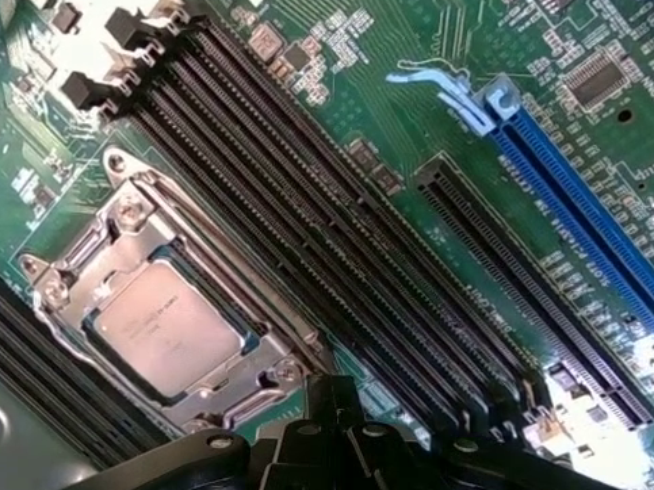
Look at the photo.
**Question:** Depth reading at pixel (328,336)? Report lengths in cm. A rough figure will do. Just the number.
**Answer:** 17

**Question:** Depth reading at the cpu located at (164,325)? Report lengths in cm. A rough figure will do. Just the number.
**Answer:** 17

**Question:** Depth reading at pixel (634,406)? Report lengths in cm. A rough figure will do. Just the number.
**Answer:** 14

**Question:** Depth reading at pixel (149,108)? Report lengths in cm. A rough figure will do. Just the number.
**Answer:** 14

